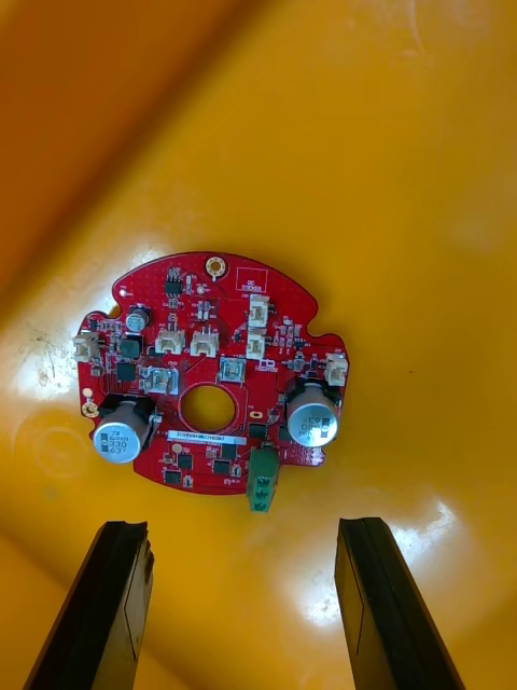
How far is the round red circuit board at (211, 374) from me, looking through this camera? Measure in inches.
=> 5.6
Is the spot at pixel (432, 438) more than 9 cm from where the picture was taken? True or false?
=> true
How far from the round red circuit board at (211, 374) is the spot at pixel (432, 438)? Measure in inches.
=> 3.3
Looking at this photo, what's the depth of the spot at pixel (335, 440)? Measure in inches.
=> 6.2
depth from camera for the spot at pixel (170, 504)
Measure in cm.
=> 16.4
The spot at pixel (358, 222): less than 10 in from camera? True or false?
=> true
